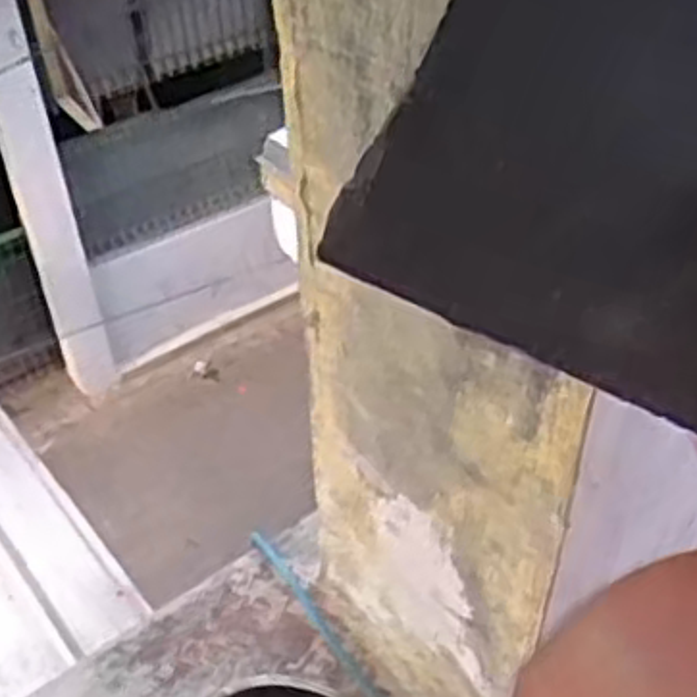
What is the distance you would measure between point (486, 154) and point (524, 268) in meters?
0.03

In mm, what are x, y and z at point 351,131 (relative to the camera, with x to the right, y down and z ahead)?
(2, -88, 447)

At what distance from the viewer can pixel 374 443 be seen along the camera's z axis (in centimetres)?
57.2

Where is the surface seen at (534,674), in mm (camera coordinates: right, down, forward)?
(53, 93, 304)

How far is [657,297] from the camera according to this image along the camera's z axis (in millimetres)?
269

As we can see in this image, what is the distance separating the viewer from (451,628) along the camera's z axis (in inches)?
23.62

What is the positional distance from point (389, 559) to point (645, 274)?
1.281 feet

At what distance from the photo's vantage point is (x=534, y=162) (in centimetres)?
26.2

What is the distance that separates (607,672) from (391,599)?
0.40 m

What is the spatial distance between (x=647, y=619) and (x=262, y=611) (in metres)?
0.51

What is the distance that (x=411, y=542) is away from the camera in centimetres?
58.9

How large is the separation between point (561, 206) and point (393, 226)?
42mm

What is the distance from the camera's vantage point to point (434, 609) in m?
0.61

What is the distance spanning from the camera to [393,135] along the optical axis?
26.3 cm

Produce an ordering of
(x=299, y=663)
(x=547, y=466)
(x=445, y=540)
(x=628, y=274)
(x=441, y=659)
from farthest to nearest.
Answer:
(x=299, y=663) → (x=441, y=659) → (x=445, y=540) → (x=547, y=466) → (x=628, y=274)

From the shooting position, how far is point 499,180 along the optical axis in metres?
0.27

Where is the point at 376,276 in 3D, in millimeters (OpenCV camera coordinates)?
(8, -19, 288)

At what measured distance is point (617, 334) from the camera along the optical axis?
0.28 m

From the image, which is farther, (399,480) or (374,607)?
(374,607)

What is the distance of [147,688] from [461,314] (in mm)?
501

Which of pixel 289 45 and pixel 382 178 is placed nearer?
pixel 382 178

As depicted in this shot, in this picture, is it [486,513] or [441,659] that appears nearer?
[486,513]

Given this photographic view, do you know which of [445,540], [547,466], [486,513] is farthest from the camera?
[445,540]
